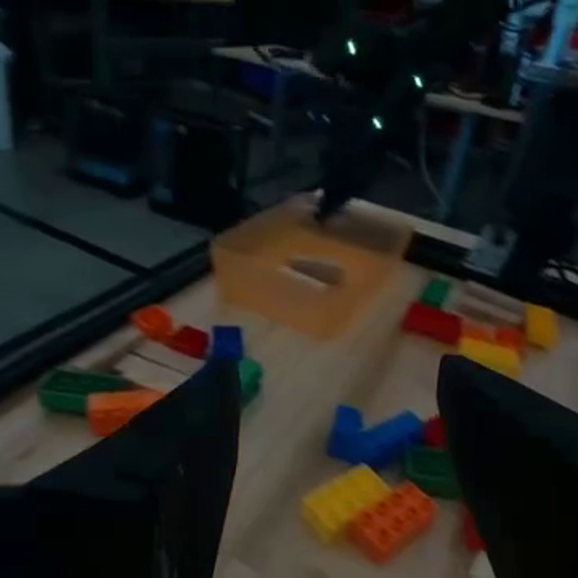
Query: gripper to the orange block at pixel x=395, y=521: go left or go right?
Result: right
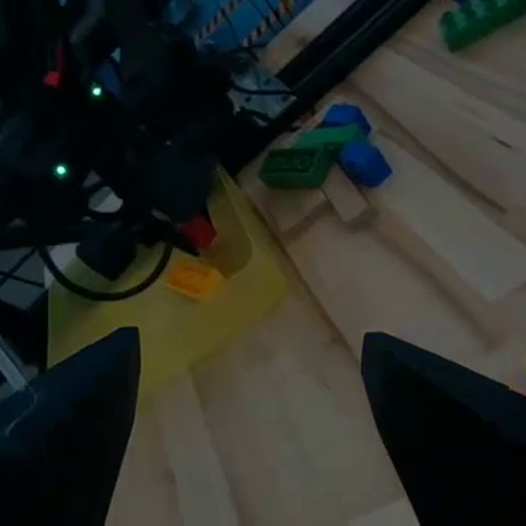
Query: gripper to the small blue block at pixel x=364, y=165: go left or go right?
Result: right
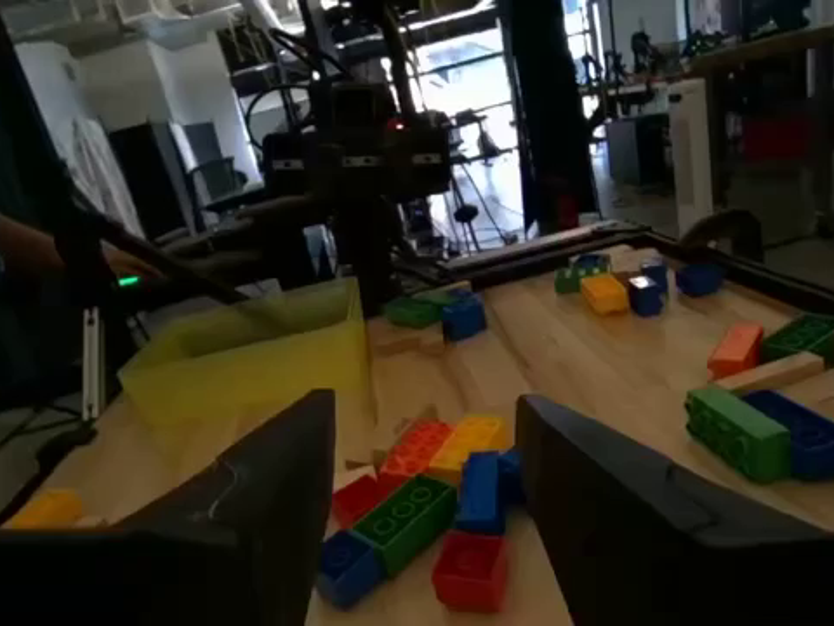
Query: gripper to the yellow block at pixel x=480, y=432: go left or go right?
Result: right
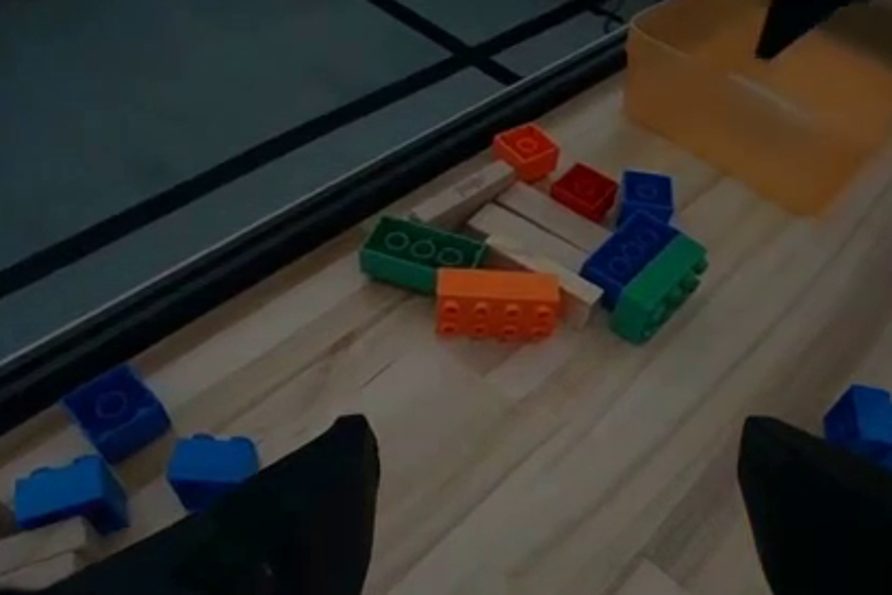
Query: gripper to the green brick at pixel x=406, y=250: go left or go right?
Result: left
